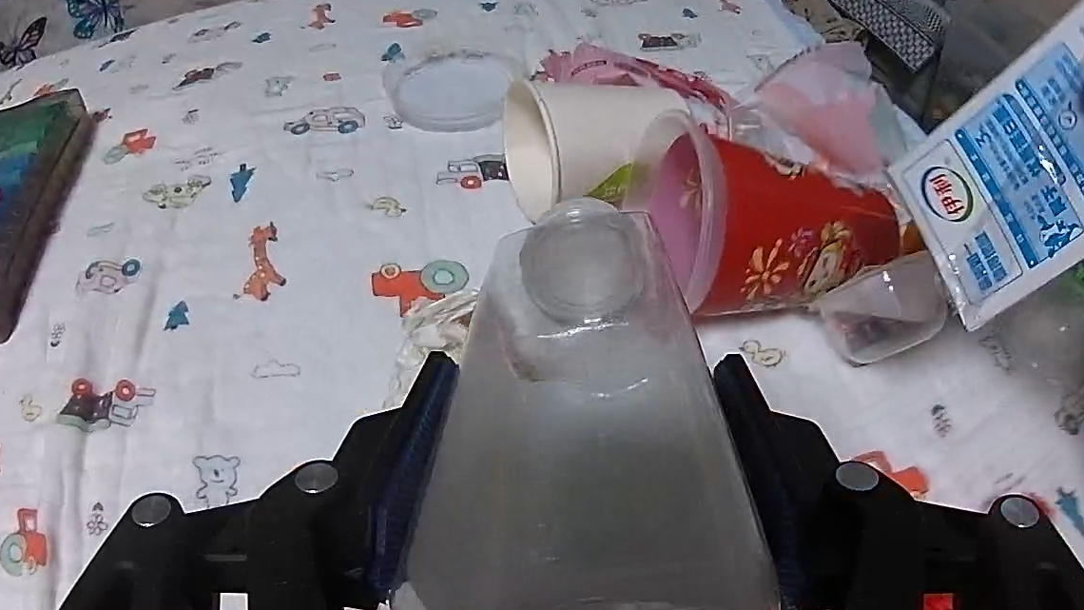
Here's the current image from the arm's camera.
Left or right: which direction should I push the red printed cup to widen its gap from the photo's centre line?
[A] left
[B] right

[B]

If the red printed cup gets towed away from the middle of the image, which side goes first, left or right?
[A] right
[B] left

[A]

